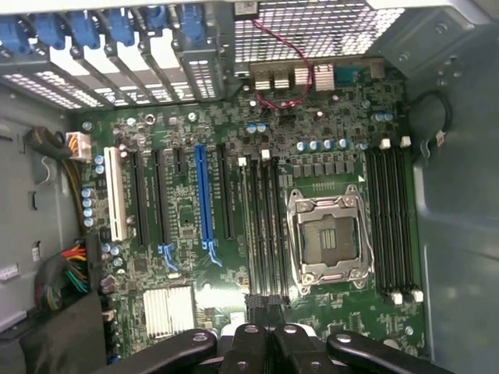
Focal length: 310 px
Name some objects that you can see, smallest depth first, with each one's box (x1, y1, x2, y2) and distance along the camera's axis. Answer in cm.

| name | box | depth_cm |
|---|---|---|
| gray metal computer case | [0, 0, 499, 373] | 20.3 |
| multicolored cable bundle | [35, 284, 62, 311] | 22.2 |
| black cable | [34, 253, 68, 287] | 22.7 |
| black cable | [24, 126, 73, 161] | 22.9 |
| multicolored cable bundle | [62, 244, 89, 293] | 25.8 |
| black cable | [60, 160, 85, 233] | 28.2 |
| black cable | [409, 90, 453, 159] | 28.3 |
| silver heatsink | [143, 286, 194, 338] | 28.7 |
| red wire | [252, 20, 313, 110] | 28.7 |
| green motherboard | [74, 72, 425, 358] | 29.4 |

